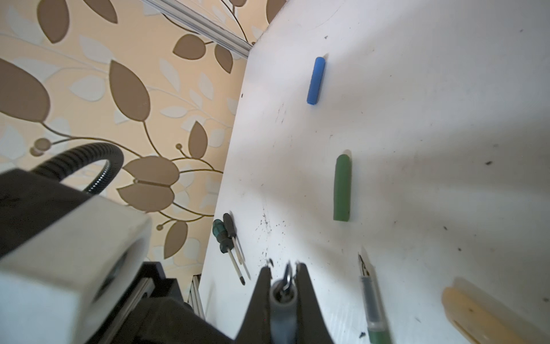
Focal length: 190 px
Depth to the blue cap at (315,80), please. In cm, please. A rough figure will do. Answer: Approximately 25 cm.
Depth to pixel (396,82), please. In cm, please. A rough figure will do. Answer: Approximately 16 cm.
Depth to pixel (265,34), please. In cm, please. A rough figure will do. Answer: Approximately 51 cm.
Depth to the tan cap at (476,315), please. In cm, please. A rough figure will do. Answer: Approximately 9 cm.
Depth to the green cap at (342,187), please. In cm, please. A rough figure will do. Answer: Approximately 18 cm.
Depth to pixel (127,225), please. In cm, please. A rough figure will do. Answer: Approximately 6 cm.
